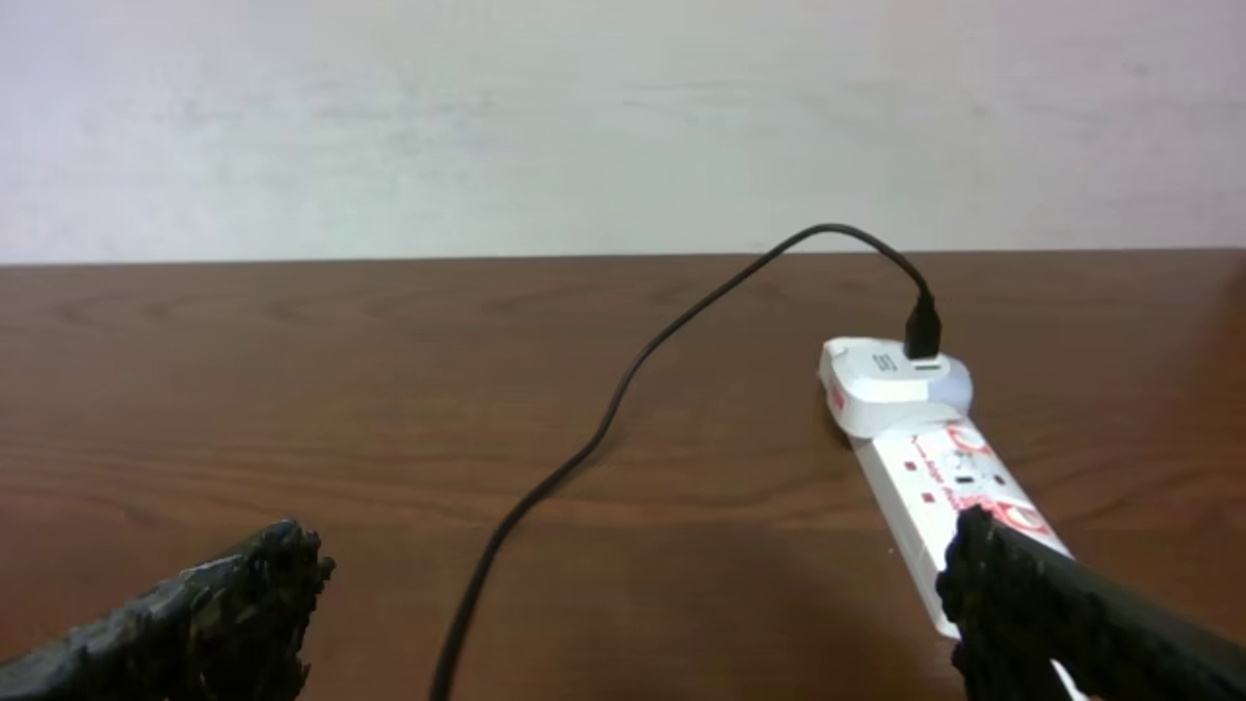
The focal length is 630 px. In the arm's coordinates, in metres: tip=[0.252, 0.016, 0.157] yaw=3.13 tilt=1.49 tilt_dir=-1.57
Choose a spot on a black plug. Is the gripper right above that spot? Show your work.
Black plug: pixel (923, 328)
Spot straight below the gripper: below the image
Error right in the image ≈ 0.155 m
Error up in the image ≈ 0.233 m
Image right, in the arm's axes = (cos(yaw), sin(yaw)) = (cos(3.13), sin(3.13)) = (-1.000, 0.012)
Image up, in the arm's axes = (-sin(yaw), cos(yaw)) = (-0.012, -1.000)
Move = error right * image right + error up * image up = 0.155 * (-1.000, 0.012) + 0.233 * (-0.012, -1.000) = (-0.158, -0.231) m
New position = tip + move = (0.252, 0.016) + (-0.158, -0.231) = (0.094, -0.215) m
Length of the move = sqrt((-0.158)^2 + (-0.231)^2) = 0.280 m
Lined up (within 0.02 m)? 0.280 >= 0.02, so no
